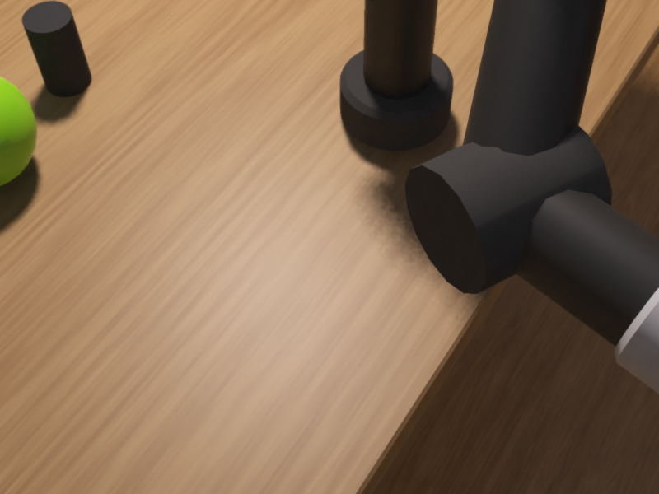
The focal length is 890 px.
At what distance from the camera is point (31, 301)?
526 mm

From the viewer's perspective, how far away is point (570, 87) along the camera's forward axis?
1.137ft

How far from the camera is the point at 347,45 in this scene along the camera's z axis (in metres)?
0.655

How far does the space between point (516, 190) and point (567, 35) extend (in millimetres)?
63

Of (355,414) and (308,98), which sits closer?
(355,414)

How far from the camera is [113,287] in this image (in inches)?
20.90

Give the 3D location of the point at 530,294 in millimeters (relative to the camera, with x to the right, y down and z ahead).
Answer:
(294, 69, 1313)

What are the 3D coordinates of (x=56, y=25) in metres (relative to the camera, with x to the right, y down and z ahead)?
(-0.179, -0.145, 0.586)

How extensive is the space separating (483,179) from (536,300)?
100.3 centimetres

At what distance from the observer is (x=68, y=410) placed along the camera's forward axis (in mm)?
484

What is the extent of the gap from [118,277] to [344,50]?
242 millimetres

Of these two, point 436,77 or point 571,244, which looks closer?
point 571,244

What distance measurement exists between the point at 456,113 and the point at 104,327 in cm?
27.4

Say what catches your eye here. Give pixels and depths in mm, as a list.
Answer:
- cylinder (57,48): 594 mm

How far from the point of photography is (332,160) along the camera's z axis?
1.929 ft

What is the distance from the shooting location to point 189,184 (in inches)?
22.74

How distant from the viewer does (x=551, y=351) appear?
1255 mm

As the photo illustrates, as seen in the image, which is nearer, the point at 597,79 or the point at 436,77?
the point at 436,77
